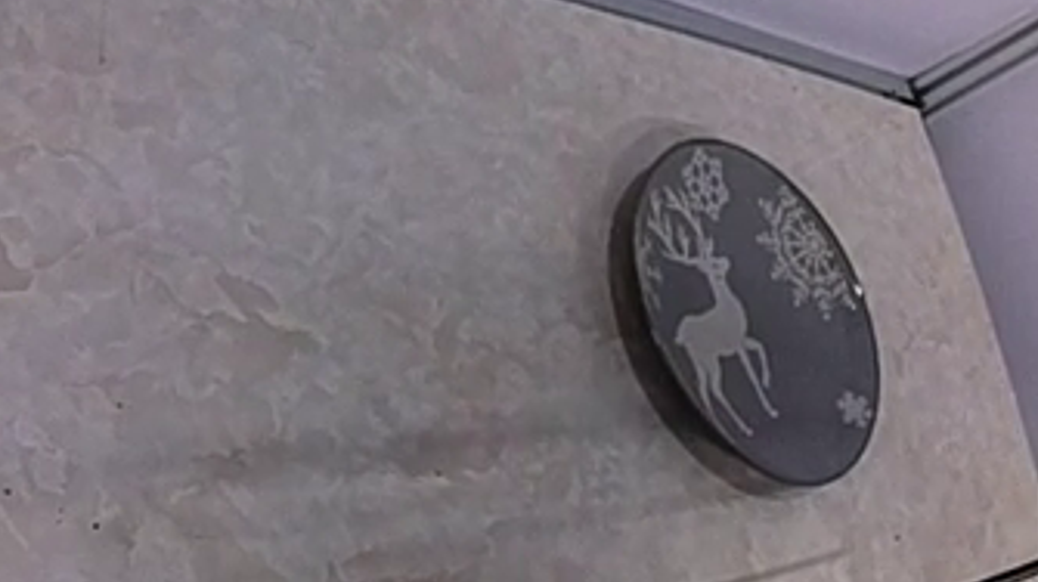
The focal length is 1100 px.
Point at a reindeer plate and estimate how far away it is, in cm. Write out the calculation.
Position in the image: (754, 304)
Opposite edges: (658, 165), (853, 458)
Size in pixels = √((853 − 658)² + (458 − 165)²) = 352 px
Actual size ≈ 21.0 cm
Distance from the camera = focal length × actual size ÷ size in pixels = 1100 × 21.0 ÷ 352 = 65.6 cm
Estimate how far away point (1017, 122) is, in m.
0.919
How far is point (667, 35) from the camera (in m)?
0.703
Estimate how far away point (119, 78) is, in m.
0.434
